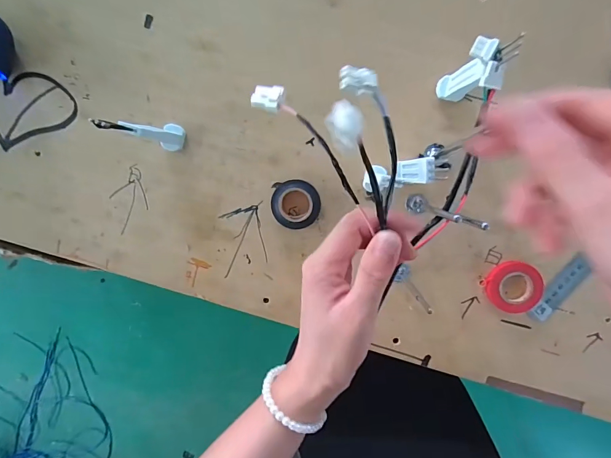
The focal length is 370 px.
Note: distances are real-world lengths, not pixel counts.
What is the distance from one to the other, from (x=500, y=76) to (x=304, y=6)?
216 mm

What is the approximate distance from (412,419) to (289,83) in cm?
46.6

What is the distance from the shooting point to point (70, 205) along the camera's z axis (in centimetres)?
43.9

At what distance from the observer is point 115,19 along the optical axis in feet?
1.317

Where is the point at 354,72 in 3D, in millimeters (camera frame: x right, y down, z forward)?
(28, -91, 214)

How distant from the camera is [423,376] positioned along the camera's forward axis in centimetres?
52.4

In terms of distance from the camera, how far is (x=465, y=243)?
16.44 inches

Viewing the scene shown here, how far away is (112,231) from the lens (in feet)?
1.431

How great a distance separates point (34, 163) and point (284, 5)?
0.335m

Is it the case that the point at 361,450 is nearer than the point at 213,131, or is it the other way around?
the point at 213,131

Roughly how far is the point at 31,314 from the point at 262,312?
120.3cm

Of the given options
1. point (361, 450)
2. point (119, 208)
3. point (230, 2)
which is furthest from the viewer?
point (361, 450)

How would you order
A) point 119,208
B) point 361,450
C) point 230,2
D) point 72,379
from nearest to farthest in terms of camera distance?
point 230,2
point 119,208
point 361,450
point 72,379

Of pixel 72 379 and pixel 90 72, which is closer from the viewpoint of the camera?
pixel 90 72

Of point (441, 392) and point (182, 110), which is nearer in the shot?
point (182, 110)

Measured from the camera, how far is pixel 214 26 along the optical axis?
39.3 cm

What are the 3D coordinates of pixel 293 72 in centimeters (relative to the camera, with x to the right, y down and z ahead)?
(-1.3, -17.0, 39.8)

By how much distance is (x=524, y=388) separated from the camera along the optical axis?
442 millimetres

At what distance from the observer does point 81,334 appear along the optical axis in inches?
49.53

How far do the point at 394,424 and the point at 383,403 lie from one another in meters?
0.029

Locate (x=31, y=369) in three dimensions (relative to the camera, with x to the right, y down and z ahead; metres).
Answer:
(-0.951, 0.488, 1.275)

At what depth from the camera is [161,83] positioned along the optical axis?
40.8 centimetres

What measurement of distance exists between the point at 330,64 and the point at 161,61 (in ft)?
0.607
